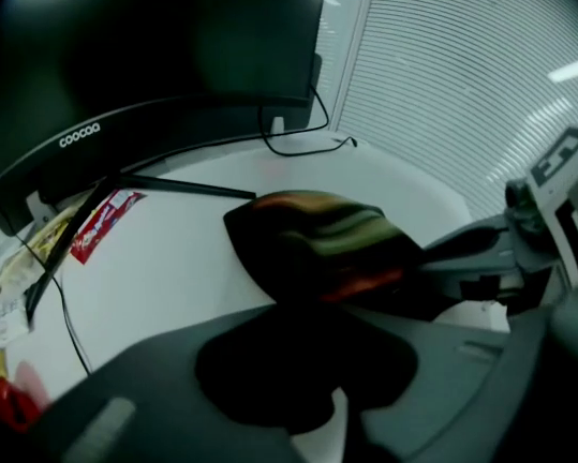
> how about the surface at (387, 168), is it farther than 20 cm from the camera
yes
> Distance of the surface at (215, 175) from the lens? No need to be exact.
24 cm
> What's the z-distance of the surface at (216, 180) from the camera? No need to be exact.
23 cm
